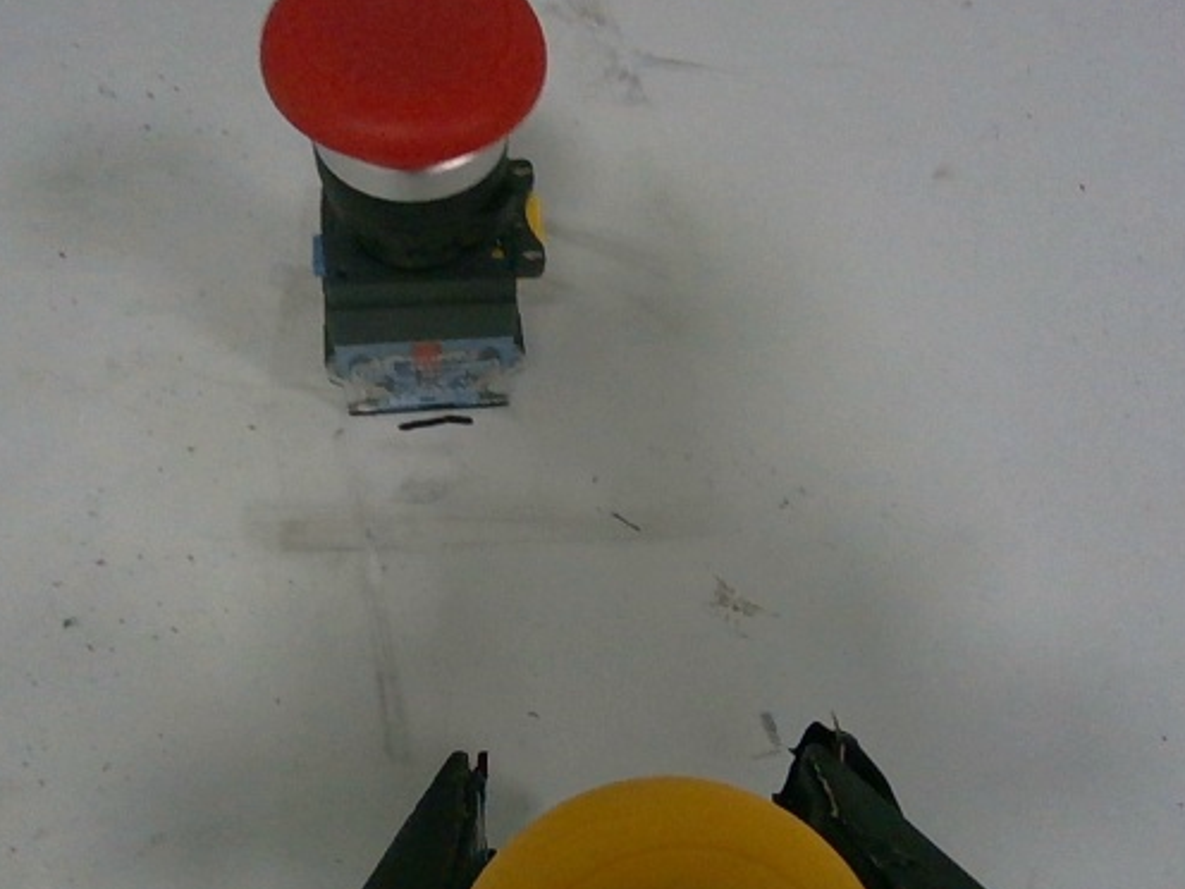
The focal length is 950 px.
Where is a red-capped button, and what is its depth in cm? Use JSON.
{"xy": [404, 70], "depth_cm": 12.7}
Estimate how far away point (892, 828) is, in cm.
8.2
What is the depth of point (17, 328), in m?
0.191
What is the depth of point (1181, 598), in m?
0.186
